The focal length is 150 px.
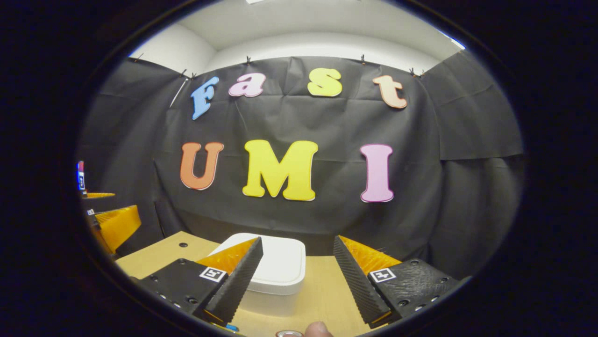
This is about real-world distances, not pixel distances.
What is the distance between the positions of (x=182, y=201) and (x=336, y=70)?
1.326m

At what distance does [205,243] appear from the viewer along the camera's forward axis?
2.084 ft

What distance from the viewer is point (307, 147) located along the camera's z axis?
0.691m

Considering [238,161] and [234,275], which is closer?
[234,275]

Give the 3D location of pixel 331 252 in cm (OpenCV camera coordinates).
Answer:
(16.4, 47.9, 67.3)

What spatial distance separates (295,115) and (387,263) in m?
0.773

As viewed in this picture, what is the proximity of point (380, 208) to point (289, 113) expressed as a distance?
0.715 meters

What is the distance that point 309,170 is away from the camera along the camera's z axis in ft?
2.230

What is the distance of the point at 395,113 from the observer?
63.5cm

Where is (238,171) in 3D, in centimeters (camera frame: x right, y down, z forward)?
(-30.5, -1.1, 69.4)

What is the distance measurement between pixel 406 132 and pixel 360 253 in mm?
793

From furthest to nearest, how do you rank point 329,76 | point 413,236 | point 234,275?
point 329,76
point 413,236
point 234,275

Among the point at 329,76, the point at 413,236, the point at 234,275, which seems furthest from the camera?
the point at 329,76

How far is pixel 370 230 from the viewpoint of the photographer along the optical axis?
647 mm

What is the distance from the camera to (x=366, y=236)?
650mm

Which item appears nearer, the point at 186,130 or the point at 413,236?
the point at 413,236

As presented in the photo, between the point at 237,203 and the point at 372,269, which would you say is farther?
the point at 237,203

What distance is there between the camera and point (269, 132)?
27.93 inches

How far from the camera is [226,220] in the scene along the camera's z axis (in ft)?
2.185

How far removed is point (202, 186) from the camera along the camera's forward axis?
0.680 m

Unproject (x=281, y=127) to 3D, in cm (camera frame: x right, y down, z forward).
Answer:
(-9.6, -26.0, 71.5)

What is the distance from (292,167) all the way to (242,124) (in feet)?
1.256

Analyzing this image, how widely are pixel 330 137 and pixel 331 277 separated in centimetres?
74.1
